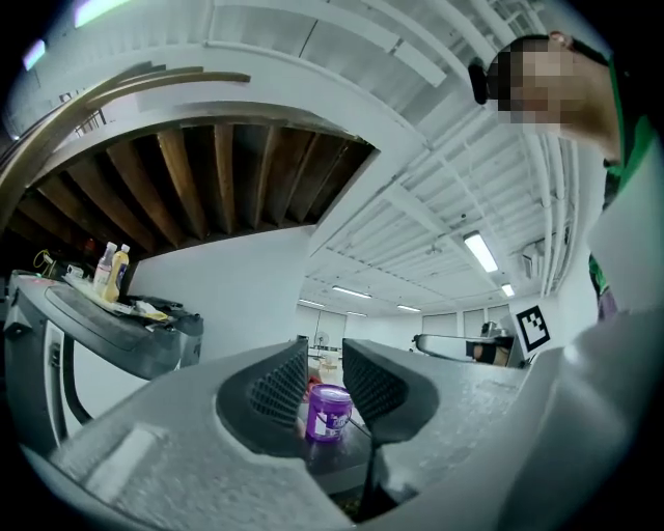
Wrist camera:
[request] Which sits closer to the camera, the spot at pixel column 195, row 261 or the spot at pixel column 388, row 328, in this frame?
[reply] The spot at pixel column 195, row 261
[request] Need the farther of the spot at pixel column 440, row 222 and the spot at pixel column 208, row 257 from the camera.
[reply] The spot at pixel column 440, row 222
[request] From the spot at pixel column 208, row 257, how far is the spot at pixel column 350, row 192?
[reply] About 155 cm
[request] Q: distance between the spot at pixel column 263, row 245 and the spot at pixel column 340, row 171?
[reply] About 114 cm
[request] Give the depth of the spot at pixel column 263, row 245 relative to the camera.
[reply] About 171 cm
